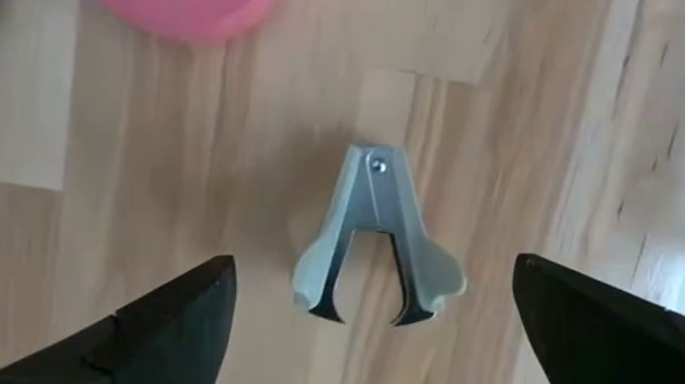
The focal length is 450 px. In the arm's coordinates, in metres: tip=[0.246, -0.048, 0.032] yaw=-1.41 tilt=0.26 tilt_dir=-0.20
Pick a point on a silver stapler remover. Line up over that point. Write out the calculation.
Silver stapler remover: pixel (375, 205)
Where the gripper would land: (356, 231)
Error right in the picture ~ 0.003 m
Error up in the picture ~ 0.012 m
Picture right, in the arm's axes = (cos(yaw), sin(yaw)) = (cos(-1.41), sin(-1.41)) = (0.160, -0.987)
Picture up, in the arm's axes = (-sin(yaw), cos(yaw)) = (0.987, 0.160)
Move = error right * picture right + error up * picture up = 0.003 * (0.160, -0.987) + 0.012 * (0.987, 0.160) = (0.012, -0.001) m
New position = tip + move = (0.246, -0.048) + (0.012, -0.001) = (0.258, -0.049) m
Distance to move = sqrt(0.012**2 + (-0.001)**2) = 0.012 m
Lined up before the move (within 0.02 m)? 0.012 < 0.02, so yes
